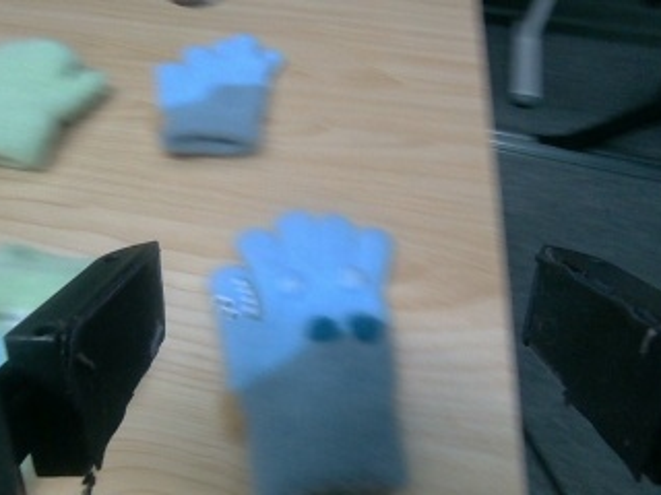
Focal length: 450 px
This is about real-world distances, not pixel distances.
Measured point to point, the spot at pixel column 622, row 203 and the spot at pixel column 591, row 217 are 110 millimeters apart.
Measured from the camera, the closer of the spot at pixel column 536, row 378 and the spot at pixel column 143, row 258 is the spot at pixel column 143, row 258.
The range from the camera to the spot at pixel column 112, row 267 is 80 millimeters.
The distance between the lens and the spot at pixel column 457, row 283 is 223 millimeters.
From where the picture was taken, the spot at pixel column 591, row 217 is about 1103 millimeters away.
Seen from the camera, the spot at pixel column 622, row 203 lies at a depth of 1142 millimeters.
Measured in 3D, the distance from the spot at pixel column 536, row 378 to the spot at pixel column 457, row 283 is 767 millimeters.
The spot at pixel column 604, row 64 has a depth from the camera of 1535 millimeters.
